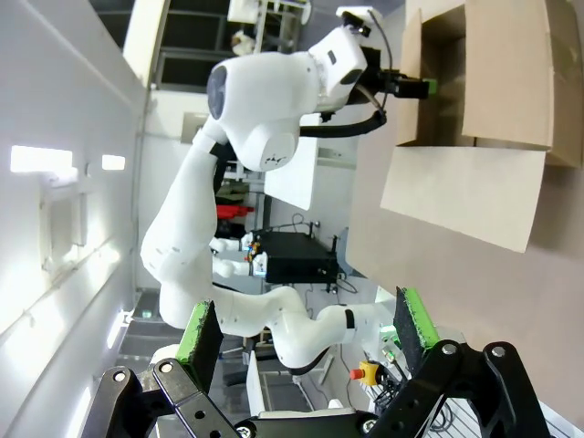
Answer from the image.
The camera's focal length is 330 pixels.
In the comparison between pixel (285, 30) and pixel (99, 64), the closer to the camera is pixel (99, 64).
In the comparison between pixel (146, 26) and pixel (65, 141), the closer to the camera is pixel (65, 141).
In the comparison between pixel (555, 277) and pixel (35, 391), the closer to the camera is pixel (555, 277).
